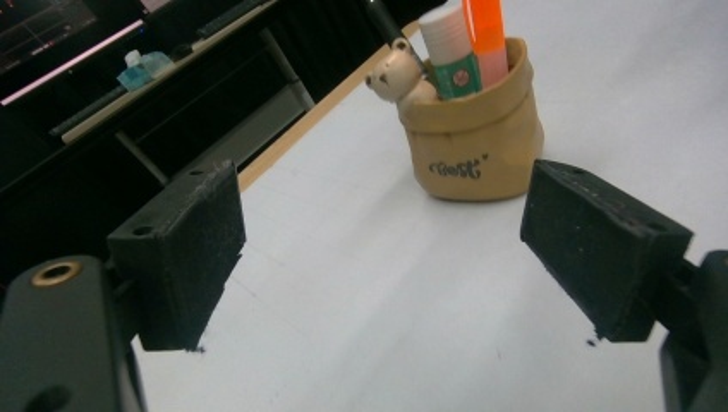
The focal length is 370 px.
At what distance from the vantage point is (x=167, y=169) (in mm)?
1533

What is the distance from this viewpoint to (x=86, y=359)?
0.157 ft

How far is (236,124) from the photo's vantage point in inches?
66.83

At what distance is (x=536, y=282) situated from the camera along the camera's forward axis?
0.183 metres

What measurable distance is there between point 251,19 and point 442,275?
3.836ft

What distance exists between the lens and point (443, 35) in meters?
0.203

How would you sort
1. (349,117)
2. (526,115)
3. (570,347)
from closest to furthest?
(570,347)
(526,115)
(349,117)

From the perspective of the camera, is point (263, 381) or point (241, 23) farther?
point (241, 23)

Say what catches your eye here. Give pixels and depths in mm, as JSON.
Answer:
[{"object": "white glue stick", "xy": [448, 52], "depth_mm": 208}, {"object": "cup", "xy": [476, 136], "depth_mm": 201}]

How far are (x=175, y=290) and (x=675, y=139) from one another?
255mm

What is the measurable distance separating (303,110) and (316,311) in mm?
1760

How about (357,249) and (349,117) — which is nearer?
(357,249)

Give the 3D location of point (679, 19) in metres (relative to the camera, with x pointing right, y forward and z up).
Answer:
(0.241, 0.284, 0.144)

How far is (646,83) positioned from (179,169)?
1.636m

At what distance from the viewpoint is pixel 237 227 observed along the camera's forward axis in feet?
0.323

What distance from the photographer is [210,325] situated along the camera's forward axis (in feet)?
0.888

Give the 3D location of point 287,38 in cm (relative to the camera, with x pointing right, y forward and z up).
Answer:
(-42.4, 204.1, 92.5)

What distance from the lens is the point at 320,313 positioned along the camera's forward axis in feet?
0.763
